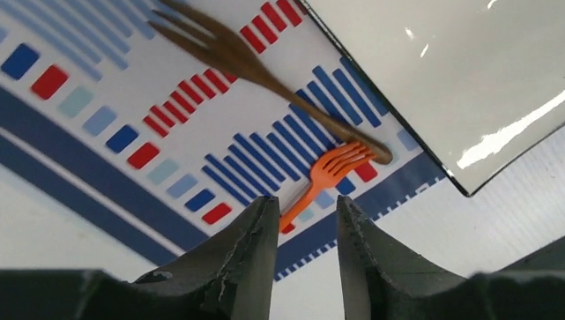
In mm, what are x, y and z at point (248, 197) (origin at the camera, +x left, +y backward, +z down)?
(24, -272, 26)

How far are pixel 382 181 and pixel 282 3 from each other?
135 millimetres

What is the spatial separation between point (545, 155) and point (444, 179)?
7.3 cm

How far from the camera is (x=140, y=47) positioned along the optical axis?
0.696 ft

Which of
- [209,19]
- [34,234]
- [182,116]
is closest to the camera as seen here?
[209,19]

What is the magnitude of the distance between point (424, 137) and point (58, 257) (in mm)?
282

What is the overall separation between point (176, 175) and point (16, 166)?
100 millimetres

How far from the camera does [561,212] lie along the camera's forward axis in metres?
0.288

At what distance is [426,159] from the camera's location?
0.838ft

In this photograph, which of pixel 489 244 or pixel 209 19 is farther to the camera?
pixel 489 244

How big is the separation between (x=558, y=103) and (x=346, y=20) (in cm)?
14.2

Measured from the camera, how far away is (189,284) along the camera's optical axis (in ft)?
0.225

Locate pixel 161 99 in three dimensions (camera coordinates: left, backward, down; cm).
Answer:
(7.0, -23.0, -3.6)

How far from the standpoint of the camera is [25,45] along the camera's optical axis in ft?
0.690

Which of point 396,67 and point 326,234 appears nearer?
point 396,67

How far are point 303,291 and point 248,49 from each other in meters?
0.214

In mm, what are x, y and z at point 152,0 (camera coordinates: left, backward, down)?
(66, -199, -81)

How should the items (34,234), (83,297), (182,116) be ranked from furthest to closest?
(34,234) → (182,116) → (83,297)

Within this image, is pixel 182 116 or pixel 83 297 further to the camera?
pixel 182 116

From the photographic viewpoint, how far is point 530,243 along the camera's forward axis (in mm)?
306

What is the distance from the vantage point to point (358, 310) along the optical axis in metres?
0.076

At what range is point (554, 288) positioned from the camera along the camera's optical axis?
31 millimetres

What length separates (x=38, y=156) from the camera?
251 millimetres
